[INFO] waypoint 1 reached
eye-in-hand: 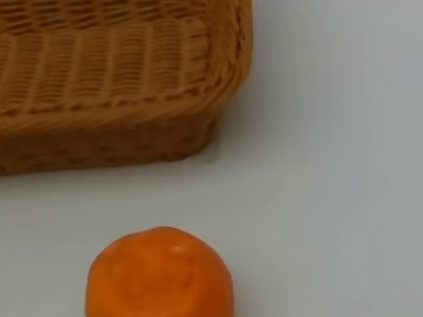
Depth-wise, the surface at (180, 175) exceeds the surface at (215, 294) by 0.115 m.
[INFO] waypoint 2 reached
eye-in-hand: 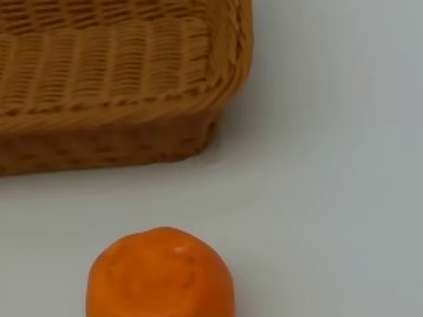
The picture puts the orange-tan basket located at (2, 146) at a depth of 0.523 m.
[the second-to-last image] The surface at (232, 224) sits 0.504 m from the camera.
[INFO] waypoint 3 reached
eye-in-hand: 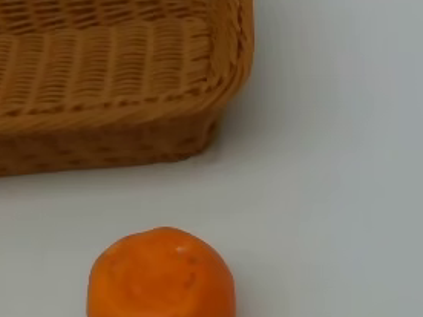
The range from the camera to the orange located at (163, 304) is 0.412 m.
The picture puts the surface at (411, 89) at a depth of 0.560 m.
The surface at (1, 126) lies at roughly 0.489 m from the camera.
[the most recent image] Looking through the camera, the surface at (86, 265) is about 0.499 m away.
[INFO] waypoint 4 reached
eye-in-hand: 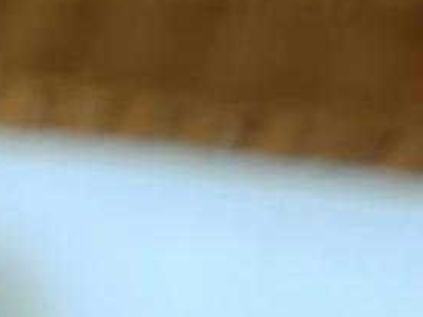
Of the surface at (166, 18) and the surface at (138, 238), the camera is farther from the surface at (138, 238).
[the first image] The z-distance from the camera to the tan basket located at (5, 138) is 0.499 m.
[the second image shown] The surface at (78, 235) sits 0.515 m from the camera.
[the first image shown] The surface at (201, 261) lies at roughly 0.428 m from the camera.
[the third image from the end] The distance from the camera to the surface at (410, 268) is 0.465 m.
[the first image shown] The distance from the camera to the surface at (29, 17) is 0.666 m.
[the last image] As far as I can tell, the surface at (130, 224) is 0.276 m from the camera.
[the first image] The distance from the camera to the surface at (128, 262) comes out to 0.427 m.
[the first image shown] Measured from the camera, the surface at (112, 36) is 0.658 m away.
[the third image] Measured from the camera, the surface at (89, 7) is 0.659 m away.
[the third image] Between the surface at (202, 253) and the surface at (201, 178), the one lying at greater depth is the surface at (201, 178).
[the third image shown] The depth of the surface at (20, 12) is 0.664 m.
